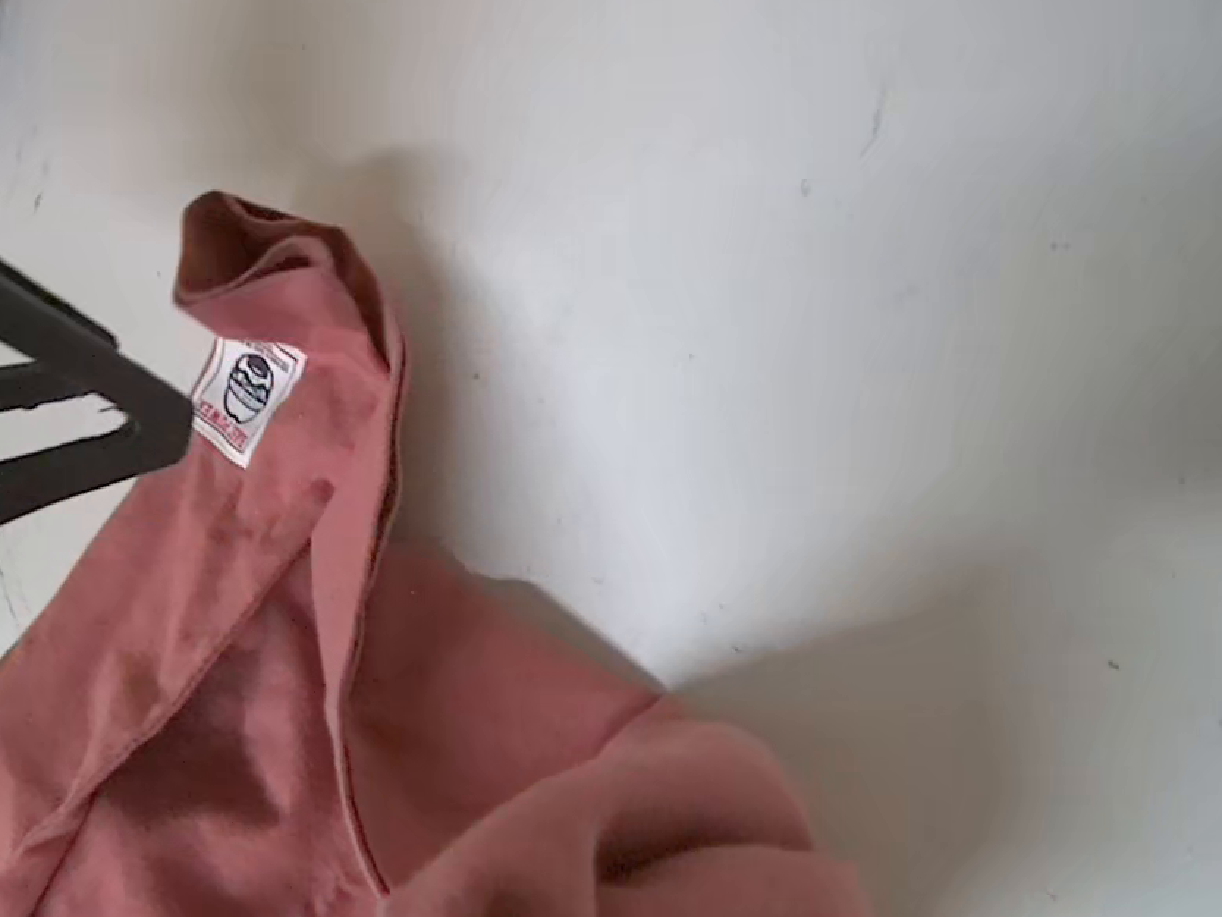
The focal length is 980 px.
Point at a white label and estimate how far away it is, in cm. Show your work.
Position in the image: (255, 369)
Endpoints: (214, 445), (266, 342)
Size in the image = √((266 - 214)² + (445 - 342)²) = 115 px
Real size ≈ 3.6 cm
Distance = focal length × real size / size in the image = 980 × 3.6 / 115 = 30.7 cm
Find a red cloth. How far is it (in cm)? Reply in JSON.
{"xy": [314, 851], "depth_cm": 27.8}
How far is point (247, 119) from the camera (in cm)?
33.4
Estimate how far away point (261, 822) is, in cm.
28.4
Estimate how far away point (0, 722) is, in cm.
31.4
